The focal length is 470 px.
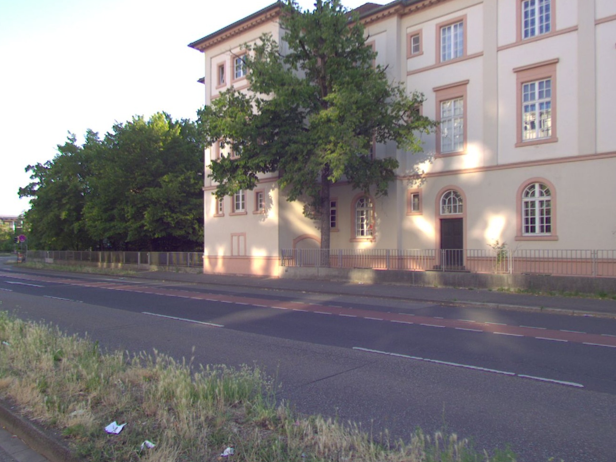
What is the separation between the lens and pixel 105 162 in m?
33.6

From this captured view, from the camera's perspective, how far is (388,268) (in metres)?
18.9

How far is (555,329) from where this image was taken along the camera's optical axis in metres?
9.38

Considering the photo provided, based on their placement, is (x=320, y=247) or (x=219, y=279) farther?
(x=320, y=247)

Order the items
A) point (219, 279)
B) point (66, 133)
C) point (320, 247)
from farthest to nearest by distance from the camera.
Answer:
point (66, 133) → point (320, 247) → point (219, 279)

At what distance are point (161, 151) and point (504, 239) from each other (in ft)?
82.7

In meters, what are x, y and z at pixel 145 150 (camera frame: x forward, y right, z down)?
(31.57, -11.02, -5.31)

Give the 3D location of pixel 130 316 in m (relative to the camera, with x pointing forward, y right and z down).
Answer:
(10.22, -3.91, 1.84)

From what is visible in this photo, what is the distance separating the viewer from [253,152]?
812 inches

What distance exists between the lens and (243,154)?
2118 cm

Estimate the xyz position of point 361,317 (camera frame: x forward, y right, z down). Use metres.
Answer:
(10.63, 1.20, 1.89)

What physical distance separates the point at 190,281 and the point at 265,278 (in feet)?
12.0

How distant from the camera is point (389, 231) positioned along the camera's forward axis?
75.8 feet

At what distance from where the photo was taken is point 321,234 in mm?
22451

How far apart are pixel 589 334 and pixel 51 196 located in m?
35.9

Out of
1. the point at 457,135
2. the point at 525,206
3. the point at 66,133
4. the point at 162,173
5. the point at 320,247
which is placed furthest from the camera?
the point at 66,133

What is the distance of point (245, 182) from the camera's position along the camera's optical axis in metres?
20.9

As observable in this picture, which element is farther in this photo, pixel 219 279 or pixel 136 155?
pixel 136 155

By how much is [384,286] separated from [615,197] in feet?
28.8

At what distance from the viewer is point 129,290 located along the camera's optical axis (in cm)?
1805

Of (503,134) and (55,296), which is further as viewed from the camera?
(503,134)

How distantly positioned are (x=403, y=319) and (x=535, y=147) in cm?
1259

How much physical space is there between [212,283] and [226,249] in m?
4.01
